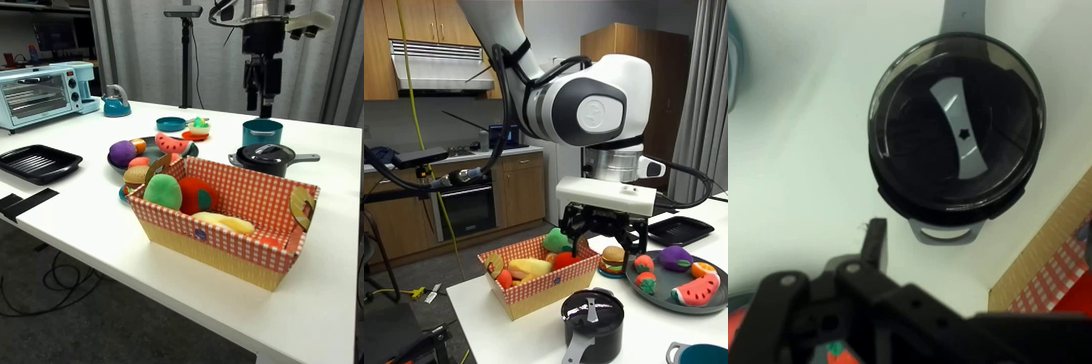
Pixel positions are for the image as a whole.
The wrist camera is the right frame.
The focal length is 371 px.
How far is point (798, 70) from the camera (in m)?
0.294
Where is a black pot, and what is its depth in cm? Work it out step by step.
Location: (951, 216)
Edges: (881, 196), (1029, 66)
Span in the image = √((1029 - 881)² + (196 - 66)²) = 197 px
Real span ≈ 12.5 cm
Distance = focal length · real span / span in the image = 371 · 12.5 / 197 = 23.5 cm
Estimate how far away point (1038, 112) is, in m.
0.232
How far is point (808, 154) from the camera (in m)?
0.316
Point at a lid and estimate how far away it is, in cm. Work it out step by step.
Location: (913, 147)
Edges: (881, 195), (1029, 66)
Span in the image = √((1029 - 881)² + (195 - 66)²) = 196 px
Real span ≈ 12.4 cm
Distance = focal length · real span / span in the image = 371 · 12.4 / 196 = 23.5 cm
